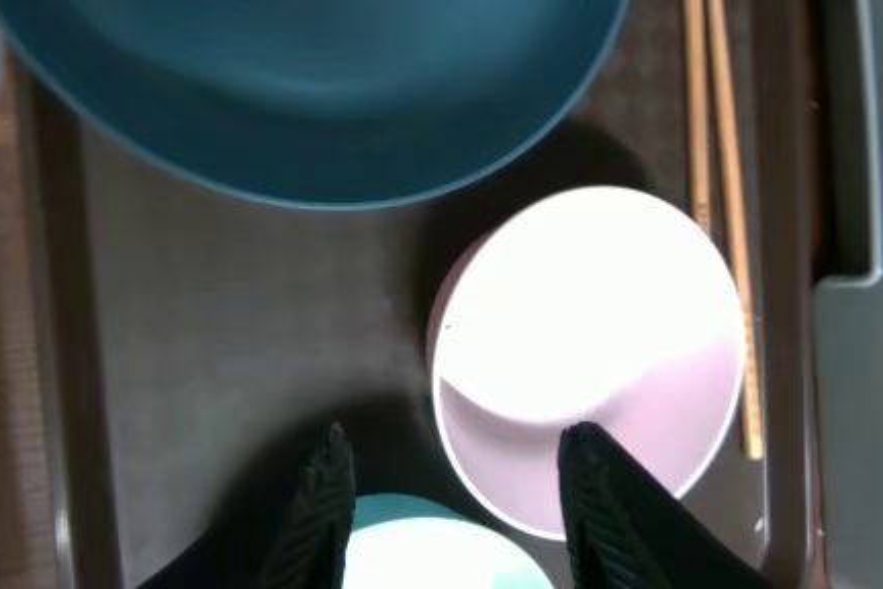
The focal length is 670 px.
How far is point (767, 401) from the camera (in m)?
0.307
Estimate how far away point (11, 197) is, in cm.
21.0
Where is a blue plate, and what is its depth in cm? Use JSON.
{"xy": [326, 19], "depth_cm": 23.9}
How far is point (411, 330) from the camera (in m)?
0.254
